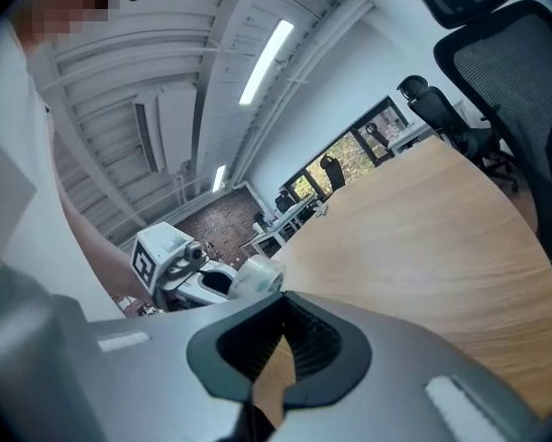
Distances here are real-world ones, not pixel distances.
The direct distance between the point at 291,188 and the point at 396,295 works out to 4.24m.
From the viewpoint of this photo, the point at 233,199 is 4.84m away.
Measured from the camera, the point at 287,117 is 2.97m away.
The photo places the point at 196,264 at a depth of 0.22m.
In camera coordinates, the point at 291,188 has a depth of 4.27m.
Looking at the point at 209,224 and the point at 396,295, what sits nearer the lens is the point at 396,295.
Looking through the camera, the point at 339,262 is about 0.34m away.
